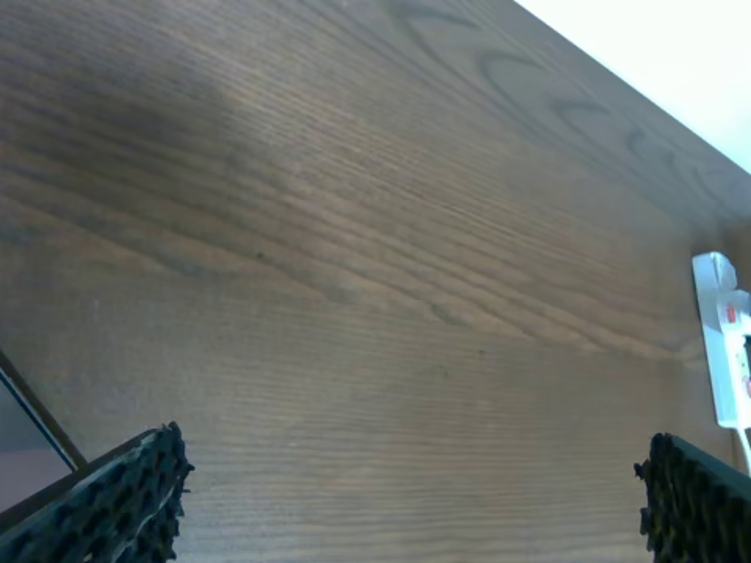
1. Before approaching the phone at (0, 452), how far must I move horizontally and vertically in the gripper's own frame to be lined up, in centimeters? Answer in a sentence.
The in-plane displacement from the gripper axis to the phone at (0, 452) amounts to 16.3 cm left and 7.2 cm down.
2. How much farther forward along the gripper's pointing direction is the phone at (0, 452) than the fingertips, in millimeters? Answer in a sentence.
The gripper's remaining advance to be level with the phone at (0, 452) is 74 mm.
